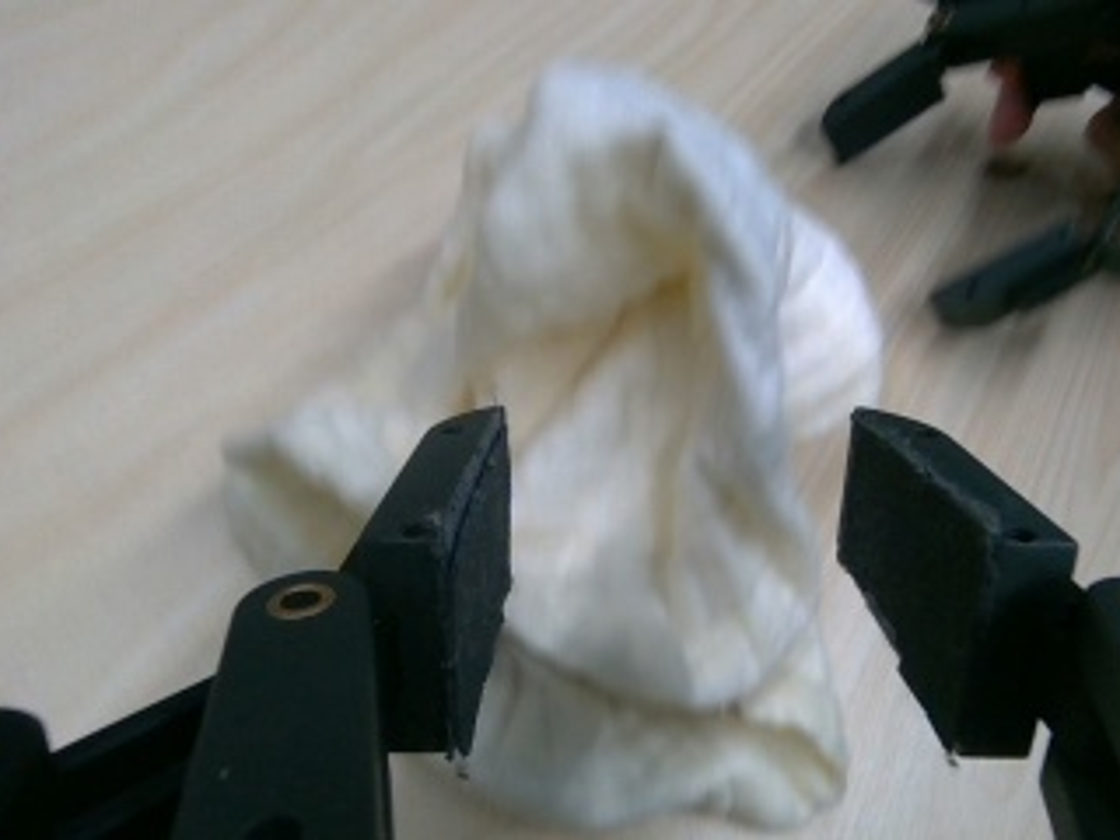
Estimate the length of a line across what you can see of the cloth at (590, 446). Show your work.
Actual size ≈ 13.7 cm
Edges: (428, 279), (835, 699)
Size in the image = √((835 − 428)² + (699 − 279)²) = 585 px
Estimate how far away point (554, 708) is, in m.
0.15
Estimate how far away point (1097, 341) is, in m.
0.25
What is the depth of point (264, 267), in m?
0.20
